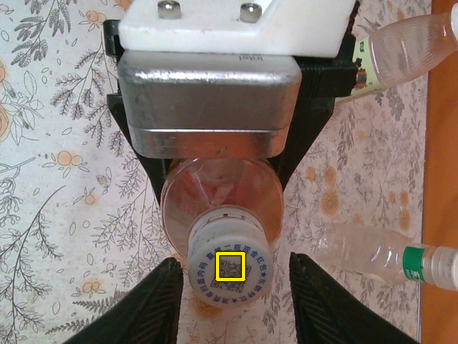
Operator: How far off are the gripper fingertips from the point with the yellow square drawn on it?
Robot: Roughly 6 mm
